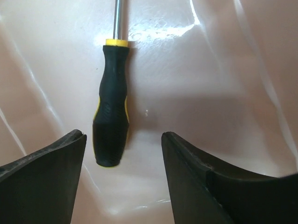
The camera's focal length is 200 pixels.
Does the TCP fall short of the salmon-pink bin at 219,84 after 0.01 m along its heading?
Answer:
yes
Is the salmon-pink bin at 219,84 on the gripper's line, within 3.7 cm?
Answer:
no
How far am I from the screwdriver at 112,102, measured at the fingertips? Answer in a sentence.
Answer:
Measured from the fingertips, the screwdriver at 112,102 is 27 mm away.
